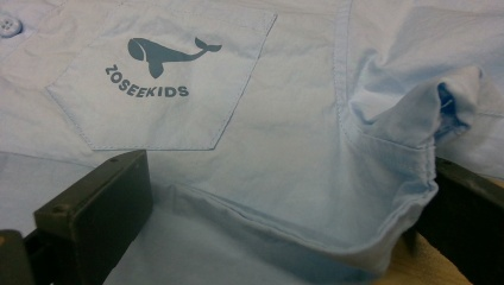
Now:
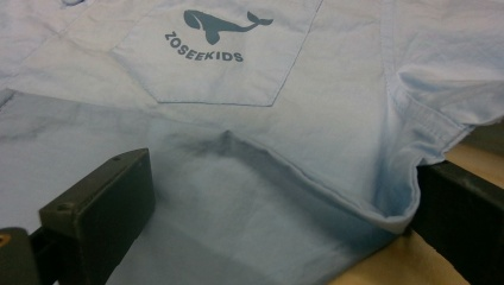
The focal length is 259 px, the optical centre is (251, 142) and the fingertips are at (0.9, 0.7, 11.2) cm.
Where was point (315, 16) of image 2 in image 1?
[265, 39]
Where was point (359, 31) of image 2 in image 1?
[312, 55]
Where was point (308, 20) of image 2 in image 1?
[258, 45]
